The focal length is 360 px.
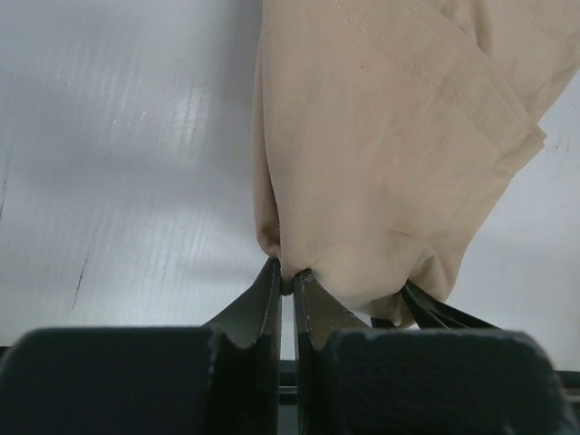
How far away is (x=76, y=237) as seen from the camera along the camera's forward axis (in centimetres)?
18.7

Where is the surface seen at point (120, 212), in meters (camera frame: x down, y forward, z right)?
(-0.006, 0.192, -0.093)

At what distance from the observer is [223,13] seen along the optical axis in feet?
0.59

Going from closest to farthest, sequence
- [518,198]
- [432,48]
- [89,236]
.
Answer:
[89,236] < [432,48] < [518,198]

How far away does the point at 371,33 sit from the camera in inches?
7.87

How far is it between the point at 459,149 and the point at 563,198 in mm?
165

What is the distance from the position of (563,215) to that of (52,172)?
422 mm

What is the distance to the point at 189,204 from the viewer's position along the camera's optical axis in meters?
0.20

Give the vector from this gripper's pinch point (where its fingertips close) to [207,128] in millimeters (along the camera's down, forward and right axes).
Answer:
(-69, 46, -45)

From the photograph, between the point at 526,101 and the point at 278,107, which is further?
the point at 526,101

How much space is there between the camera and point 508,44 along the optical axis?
0.800ft

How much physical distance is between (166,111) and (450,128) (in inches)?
7.30

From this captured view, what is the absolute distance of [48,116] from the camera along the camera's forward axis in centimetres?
16.7

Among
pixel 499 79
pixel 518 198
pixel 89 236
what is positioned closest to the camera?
pixel 89 236

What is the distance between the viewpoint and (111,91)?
0.568ft

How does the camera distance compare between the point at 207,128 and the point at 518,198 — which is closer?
the point at 207,128

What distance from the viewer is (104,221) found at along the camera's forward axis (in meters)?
0.19

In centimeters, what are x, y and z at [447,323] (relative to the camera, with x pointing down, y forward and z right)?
(6.2, 21.9, 9.6)

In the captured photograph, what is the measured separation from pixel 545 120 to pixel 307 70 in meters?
0.23

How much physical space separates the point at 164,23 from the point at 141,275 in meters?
0.14

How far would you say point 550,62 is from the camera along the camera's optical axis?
26.6 cm

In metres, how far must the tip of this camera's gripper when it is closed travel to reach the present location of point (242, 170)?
0.08

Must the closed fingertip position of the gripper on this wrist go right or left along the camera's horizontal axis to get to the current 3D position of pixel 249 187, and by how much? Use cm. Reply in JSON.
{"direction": "left", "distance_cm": 2.4}

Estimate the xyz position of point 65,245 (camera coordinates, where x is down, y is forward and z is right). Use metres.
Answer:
(0.012, 0.186, -0.120)

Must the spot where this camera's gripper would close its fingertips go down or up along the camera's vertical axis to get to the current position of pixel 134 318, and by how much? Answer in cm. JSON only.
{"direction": "down", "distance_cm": 4.0}

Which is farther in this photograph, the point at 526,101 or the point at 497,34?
the point at 526,101

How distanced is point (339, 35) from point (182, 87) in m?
0.09
